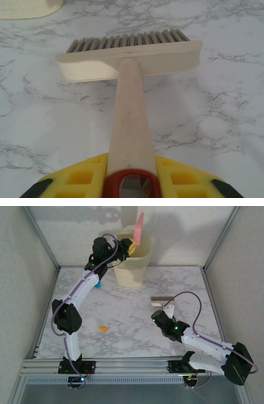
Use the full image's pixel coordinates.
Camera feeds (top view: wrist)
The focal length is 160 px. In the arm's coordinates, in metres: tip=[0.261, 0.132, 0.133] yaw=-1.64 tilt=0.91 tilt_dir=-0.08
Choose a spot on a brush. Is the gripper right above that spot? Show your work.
Brush: at (130, 62)
Spot straight below the gripper: (133, 163)
Gap right in the image ≈ -0.003 m
Gap up in the image ≈ 0.091 m
Image right, in the arm's axes = (cos(yaw), sin(yaw)) = (cos(-1.64), sin(-1.64)) = (-0.069, -0.998)
Image up, in the arm's axes = (-sin(yaw), cos(yaw)) = (0.998, -0.069)
Move = gap right × image right + gap up × image up = -0.003 × (-0.069, -0.998) + 0.091 × (0.998, -0.069) = (0.091, -0.003) m
New position = tip + move = (0.261, 0.132) + (0.091, -0.003) = (0.352, 0.129) m
Length of the move = √(0.091² + (-0.003)²) = 0.091 m
Lined up (within 0.02 m)? 0.091 ≥ 0.02, so no
